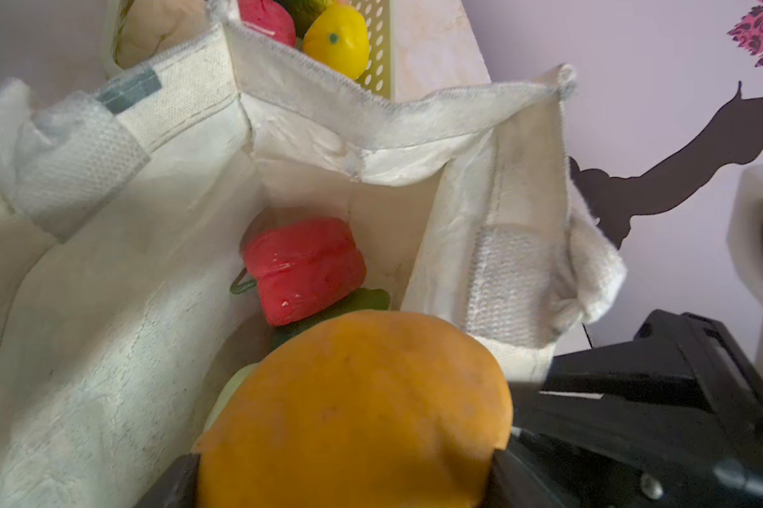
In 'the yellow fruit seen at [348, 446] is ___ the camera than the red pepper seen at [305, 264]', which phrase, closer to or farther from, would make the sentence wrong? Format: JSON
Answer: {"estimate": "farther from"}
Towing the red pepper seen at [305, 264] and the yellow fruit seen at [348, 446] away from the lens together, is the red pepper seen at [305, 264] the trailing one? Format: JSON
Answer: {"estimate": "no"}
